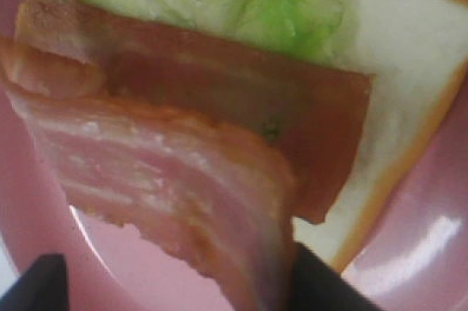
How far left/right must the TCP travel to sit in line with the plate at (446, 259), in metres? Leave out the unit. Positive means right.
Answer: 0.082
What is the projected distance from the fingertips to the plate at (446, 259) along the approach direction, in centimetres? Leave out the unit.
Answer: 4.2
